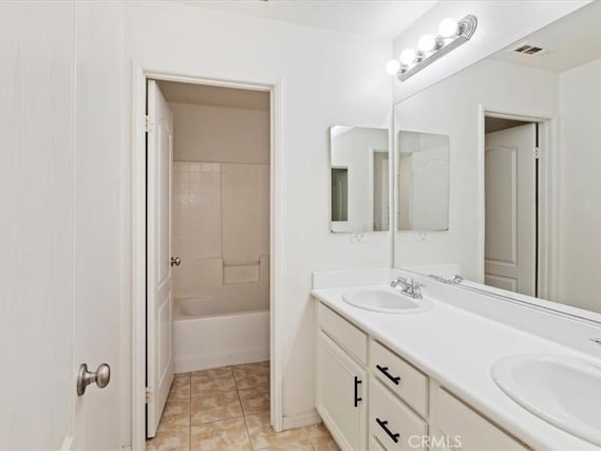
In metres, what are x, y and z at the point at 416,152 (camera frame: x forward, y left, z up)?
(2.03, -0.72, 0.46)

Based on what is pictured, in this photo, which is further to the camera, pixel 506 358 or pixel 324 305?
pixel 324 305

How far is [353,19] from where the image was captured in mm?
1902

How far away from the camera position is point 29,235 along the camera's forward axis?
1.51ft

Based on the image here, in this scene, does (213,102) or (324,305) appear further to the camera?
(213,102)

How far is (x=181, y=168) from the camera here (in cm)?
325

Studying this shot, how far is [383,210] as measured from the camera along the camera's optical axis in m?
2.15

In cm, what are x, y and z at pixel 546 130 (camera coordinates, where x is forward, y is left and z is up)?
(129, -97, 37)

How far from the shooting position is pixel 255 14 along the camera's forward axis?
1.83 metres

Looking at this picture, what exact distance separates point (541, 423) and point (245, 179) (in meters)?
3.12

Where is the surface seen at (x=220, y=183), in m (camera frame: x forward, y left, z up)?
(3.40, 0.85, 0.45)

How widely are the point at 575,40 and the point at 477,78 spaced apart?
15.9 inches

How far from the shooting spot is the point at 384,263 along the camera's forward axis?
2.15 metres

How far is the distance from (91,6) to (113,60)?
1.65 ft

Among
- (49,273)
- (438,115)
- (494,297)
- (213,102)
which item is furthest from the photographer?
(213,102)

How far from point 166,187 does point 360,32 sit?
1.61 metres

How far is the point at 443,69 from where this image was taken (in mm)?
1789

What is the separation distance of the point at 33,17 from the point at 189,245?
2985mm

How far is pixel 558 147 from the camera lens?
1.25 metres

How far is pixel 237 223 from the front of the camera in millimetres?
3474

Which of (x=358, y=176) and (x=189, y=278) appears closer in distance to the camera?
(x=358, y=176)

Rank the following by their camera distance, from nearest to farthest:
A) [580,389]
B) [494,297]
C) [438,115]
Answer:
[580,389], [494,297], [438,115]

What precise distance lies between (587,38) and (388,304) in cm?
144
